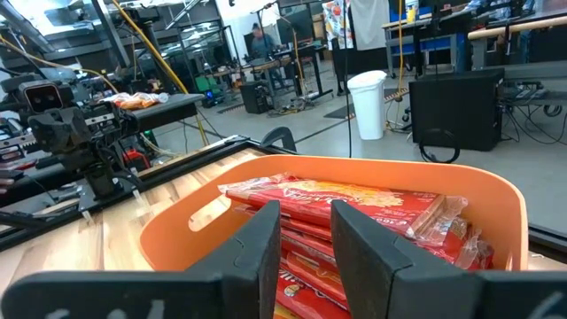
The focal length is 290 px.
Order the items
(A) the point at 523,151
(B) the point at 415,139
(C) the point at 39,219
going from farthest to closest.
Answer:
(B) the point at 415,139
(A) the point at 523,151
(C) the point at 39,219

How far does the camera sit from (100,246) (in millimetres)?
487

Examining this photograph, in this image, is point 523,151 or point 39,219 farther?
point 523,151

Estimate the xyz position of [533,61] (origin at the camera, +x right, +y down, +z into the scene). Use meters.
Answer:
(1.851, -0.731, 2.086)

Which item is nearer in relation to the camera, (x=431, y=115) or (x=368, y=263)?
(x=368, y=263)

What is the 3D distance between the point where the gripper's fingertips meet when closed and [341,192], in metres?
0.16

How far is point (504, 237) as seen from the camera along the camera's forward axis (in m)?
0.20

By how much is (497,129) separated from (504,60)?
529 millimetres

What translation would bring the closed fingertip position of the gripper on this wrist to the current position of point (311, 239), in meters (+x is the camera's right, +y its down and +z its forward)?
(0.012, 0.041, 0.107)

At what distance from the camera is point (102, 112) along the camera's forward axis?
532 mm

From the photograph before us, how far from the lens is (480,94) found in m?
1.97

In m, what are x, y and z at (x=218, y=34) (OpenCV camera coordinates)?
(-1.128, -2.248, 5.055)

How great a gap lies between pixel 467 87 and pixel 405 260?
2.39 meters

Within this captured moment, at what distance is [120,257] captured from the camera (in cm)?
44.1

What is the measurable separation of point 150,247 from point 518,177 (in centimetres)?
220.5

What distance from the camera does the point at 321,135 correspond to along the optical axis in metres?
3.25

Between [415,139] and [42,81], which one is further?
[415,139]

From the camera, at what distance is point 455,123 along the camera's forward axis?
84.32 inches

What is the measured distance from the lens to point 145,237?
25.5 cm

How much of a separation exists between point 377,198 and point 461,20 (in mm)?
2787

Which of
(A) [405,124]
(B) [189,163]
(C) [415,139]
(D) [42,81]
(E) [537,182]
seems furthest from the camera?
(A) [405,124]

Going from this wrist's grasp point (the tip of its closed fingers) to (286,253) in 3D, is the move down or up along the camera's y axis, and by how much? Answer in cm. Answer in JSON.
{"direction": "down", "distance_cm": 5.8}

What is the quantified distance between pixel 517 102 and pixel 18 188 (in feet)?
9.64

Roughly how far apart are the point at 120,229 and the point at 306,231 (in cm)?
45.3

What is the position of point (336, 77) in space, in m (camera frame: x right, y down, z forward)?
(0.970, -1.497, 5.131)

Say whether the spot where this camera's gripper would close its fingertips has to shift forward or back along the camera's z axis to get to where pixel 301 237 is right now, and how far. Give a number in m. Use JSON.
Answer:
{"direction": "forward", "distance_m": 0.113}

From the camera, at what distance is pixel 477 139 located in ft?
6.85
